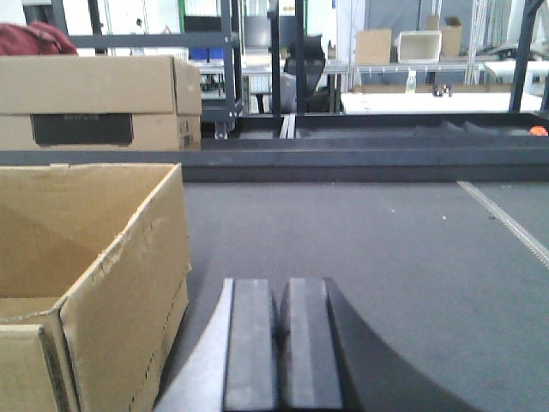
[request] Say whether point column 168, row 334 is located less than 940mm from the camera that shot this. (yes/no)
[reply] yes
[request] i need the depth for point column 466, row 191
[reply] 920mm
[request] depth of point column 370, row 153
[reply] 978mm
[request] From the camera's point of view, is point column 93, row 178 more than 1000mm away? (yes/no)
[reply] no
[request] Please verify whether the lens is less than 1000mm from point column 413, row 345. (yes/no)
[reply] yes
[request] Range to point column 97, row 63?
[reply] 977mm
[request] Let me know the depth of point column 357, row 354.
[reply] 79mm
